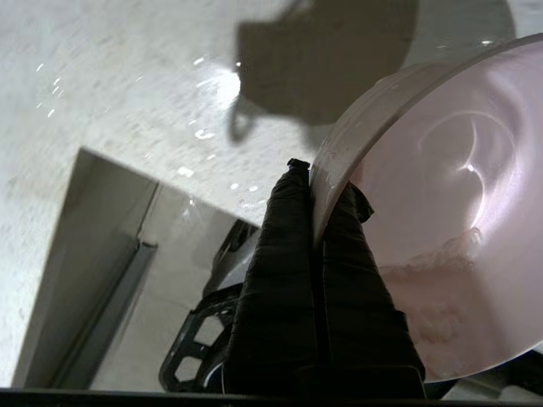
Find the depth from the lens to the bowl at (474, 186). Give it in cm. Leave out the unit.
16.6

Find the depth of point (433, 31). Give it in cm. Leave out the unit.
22.5

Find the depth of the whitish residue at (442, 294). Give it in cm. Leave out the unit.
17.6

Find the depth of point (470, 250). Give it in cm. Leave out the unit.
17.4

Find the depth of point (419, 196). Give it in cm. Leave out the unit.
16.7

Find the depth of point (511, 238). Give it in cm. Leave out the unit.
16.4

